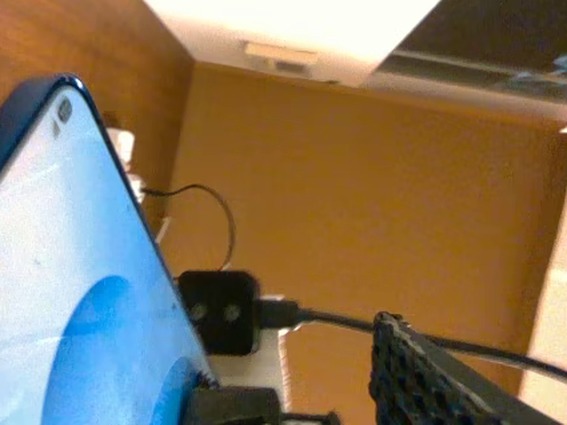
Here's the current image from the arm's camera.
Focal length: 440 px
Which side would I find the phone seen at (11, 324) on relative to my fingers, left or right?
Left, no doubt.

